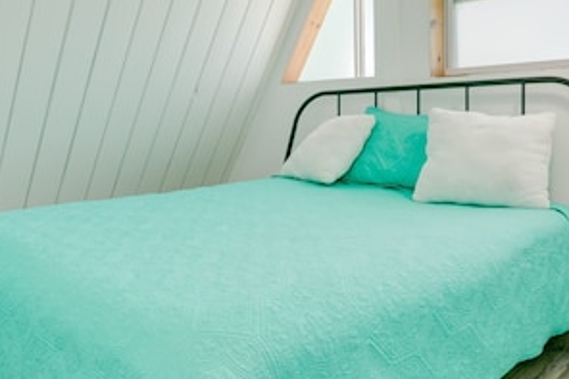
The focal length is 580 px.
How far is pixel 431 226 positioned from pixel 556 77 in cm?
101

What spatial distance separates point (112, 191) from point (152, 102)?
0.58 meters

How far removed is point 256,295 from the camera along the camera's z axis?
116 cm

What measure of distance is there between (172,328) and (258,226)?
777 mm

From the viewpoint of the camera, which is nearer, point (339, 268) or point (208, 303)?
point (208, 303)

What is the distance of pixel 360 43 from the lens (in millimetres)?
3206

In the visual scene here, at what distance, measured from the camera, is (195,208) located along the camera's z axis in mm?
2037

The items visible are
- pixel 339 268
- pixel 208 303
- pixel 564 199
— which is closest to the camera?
pixel 208 303

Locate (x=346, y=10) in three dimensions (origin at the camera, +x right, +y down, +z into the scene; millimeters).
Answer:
(347, -1026, 3247)

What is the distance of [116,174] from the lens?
304 centimetres

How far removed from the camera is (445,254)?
1.54 meters

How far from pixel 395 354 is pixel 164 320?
0.49m

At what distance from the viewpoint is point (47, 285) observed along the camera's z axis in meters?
1.29

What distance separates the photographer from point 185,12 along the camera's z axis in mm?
2638

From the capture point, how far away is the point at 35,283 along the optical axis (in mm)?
1316

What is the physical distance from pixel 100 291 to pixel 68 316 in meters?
0.08

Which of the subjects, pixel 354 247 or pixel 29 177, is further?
pixel 29 177

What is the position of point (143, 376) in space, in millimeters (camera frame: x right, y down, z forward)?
(-238, 304, 973)

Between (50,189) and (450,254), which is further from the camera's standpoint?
(50,189)

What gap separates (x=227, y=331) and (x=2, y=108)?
5.95ft

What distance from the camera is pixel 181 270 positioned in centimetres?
132

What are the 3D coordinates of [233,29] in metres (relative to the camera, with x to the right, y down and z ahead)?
(-0.27, -0.84, 2.94)

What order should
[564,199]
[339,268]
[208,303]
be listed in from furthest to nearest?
[564,199] > [339,268] > [208,303]
